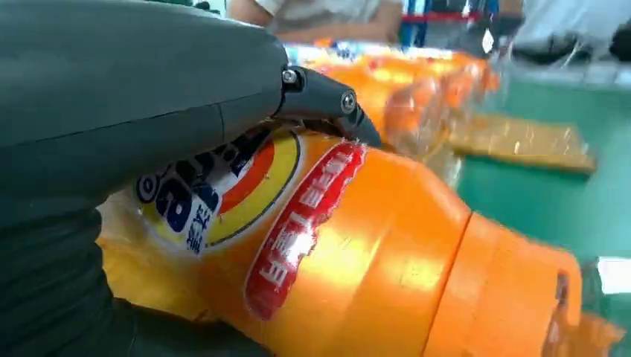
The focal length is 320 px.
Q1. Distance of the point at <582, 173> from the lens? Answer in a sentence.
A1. The point at <582, 173> is at a depth of 25.1cm.

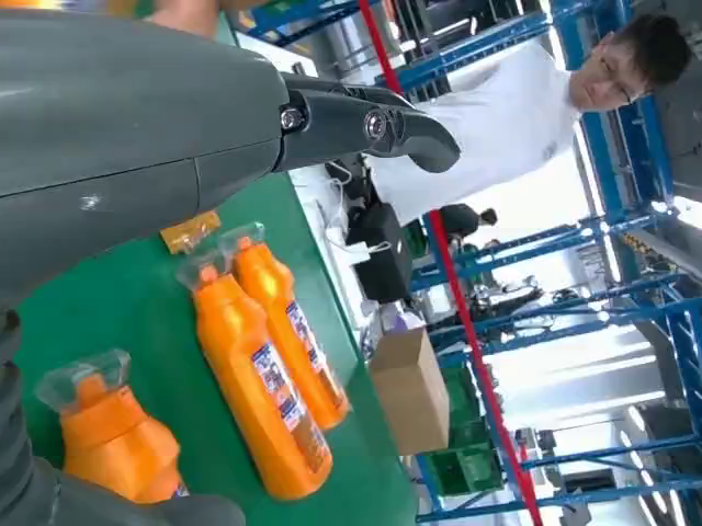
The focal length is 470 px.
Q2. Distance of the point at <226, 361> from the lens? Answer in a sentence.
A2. The point at <226, 361> is at a depth of 46.6cm.

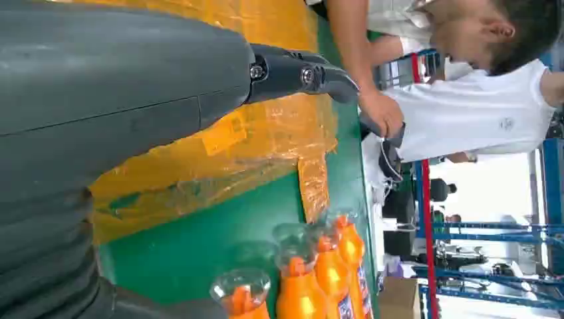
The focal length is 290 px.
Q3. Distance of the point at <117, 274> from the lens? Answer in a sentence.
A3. The point at <117, 274> is at a depth of 20.9cm.

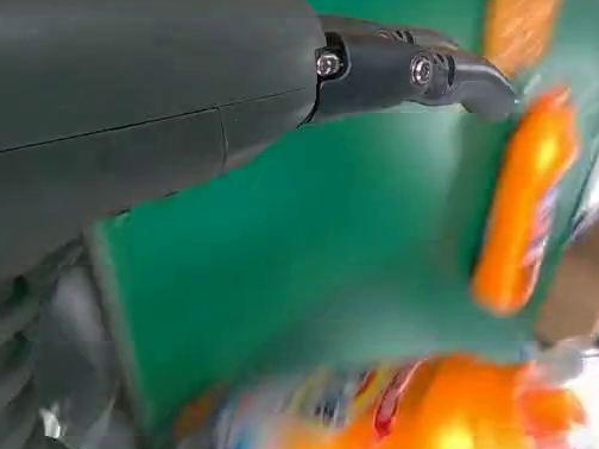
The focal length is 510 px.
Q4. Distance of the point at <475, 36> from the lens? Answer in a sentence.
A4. The point at <475, 36> is at a depth of 39.2cm.

